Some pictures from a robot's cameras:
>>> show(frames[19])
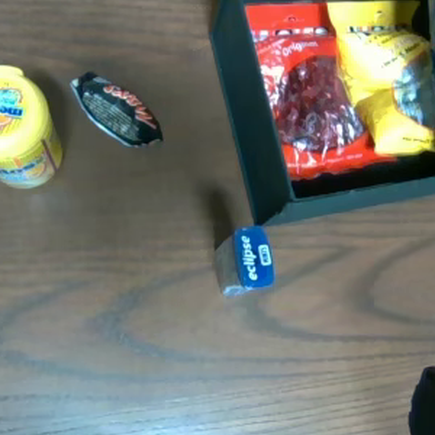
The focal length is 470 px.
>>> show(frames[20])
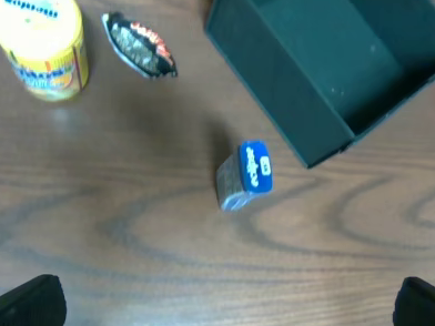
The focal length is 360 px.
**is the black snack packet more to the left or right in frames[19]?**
Left.

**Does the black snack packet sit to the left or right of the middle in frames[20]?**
Left.

